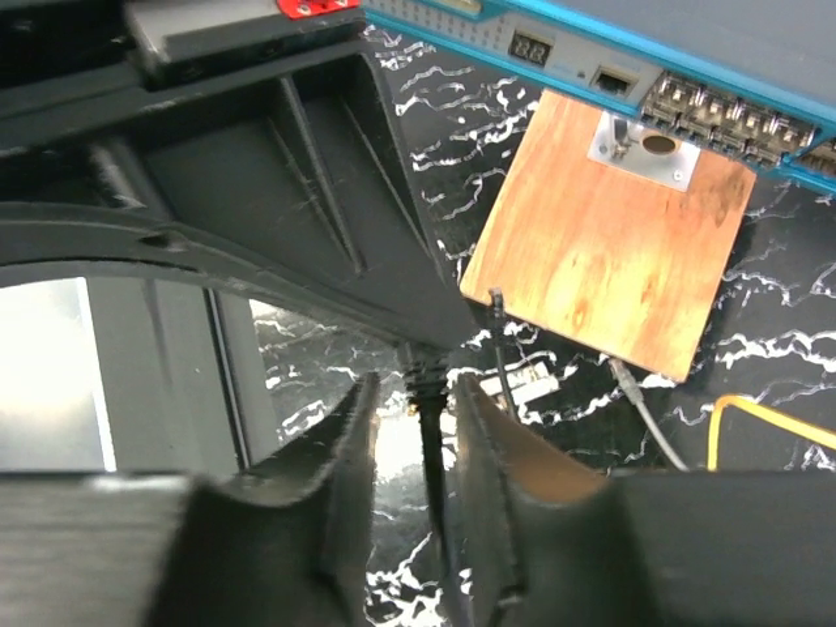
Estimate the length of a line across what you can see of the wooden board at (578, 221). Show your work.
Real span ~ 22.1 cm
Opposite edges: (500, 190), (720, 277)
Span in the image = sqrt((720 - 500)**2 + (277 - 190)**2) = 237 px
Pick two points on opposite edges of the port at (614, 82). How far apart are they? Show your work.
Real span ~ 1.5 cm
Opposite edges: (596, 75), (631, 89)
Span in the image = sqrt((631 - 596)**2 + (89 - 75)**2) = 38 px
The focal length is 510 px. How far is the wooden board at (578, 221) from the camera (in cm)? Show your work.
Depth = focal length * real span / span in the image = 510 * 22.1 / 237 = 47.6 cm
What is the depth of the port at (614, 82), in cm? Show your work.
Depth = focal length * real span / span in the image = 510 * 1.5 / 38 = 20.1 cm
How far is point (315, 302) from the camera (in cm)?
12.8
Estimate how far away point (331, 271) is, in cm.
12.5
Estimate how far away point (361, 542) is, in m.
0.100
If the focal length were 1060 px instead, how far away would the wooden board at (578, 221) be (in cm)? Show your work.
Depth = focal length * real span / span in the image = 1060 * 22.1 / 237 = 98.8 cm
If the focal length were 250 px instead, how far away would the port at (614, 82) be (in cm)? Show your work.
Depth = focal length * real span / span in the image = 250 * 1.5 / 38 = 9.9 cm
